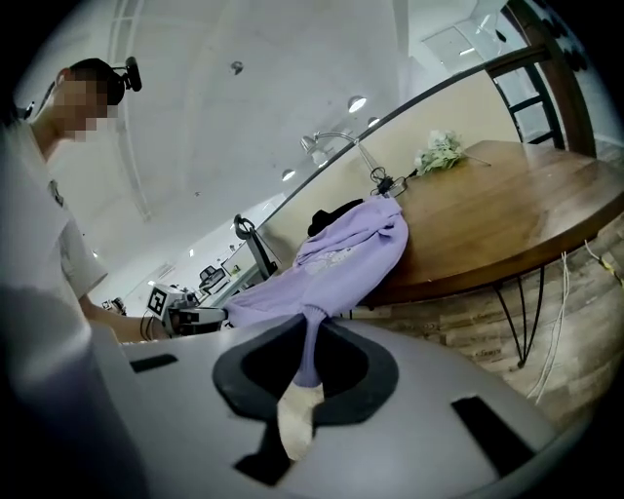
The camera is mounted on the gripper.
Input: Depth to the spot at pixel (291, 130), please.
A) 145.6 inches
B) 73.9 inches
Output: A
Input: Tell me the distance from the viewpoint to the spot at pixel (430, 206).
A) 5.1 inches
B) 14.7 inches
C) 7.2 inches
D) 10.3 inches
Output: D
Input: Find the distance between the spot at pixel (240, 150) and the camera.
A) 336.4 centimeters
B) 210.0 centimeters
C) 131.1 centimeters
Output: A
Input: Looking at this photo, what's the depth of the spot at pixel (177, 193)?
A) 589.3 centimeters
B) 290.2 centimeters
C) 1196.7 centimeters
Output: B
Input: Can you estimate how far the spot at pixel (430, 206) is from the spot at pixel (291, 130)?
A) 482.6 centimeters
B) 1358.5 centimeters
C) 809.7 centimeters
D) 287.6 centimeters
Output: A
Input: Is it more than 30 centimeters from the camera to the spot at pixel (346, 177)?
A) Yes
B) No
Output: A
